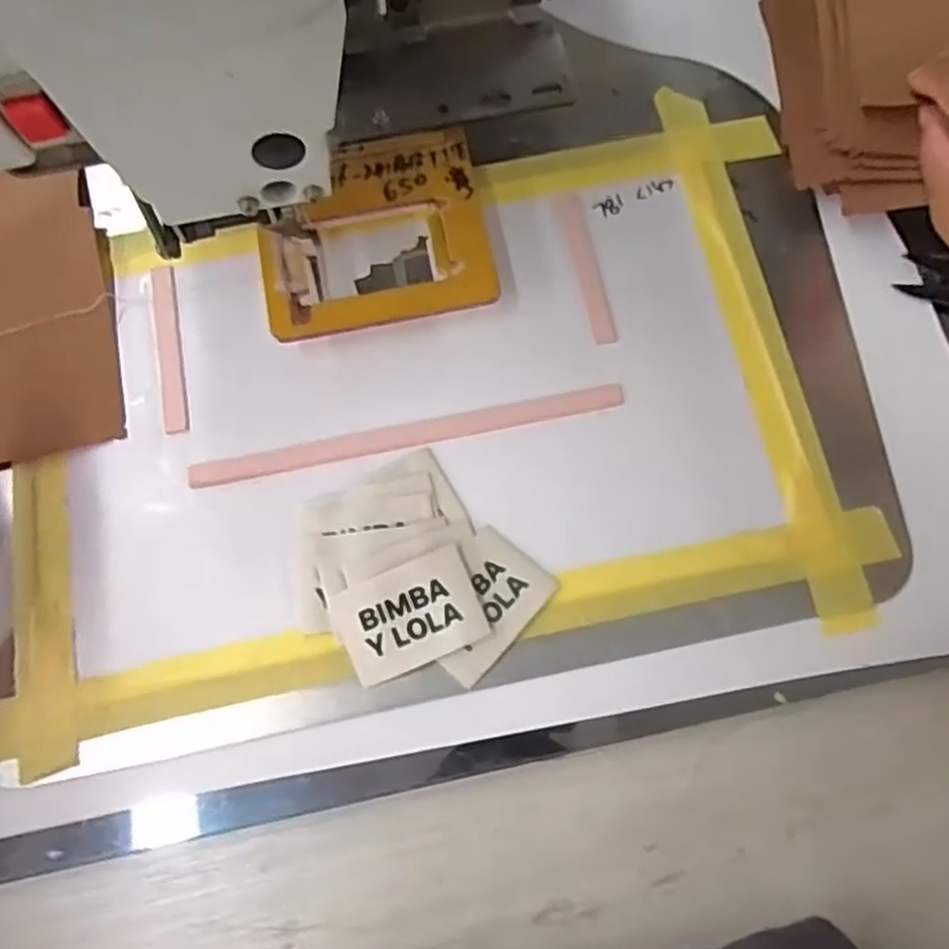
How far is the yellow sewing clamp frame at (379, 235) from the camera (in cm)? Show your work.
Edges: (259, 256), (483, 213)
Actual size ≈ 10.6 cm
Size in the image = √((483 − 259)² + (256 − 213)²) = 228 px
Focal length ≈ 740 px
Depth = focal length × actual size ÷ size in the image = 740 × 10.6 ÷ 228 = 34.4 cm
